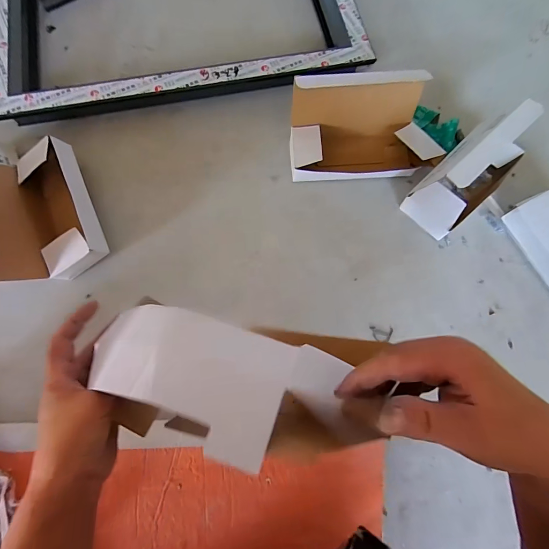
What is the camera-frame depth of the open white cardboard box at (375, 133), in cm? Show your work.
Edges: (289, 152), (444, 152)
True size parallel to the image plane: about 27.3 cm
Size in pixels = 444 - 289 = 155 px
Focal length: about 330 px
Distance = focal length * true size / size in pixels = 330 * 27.3 / 155 = 58.1 cm
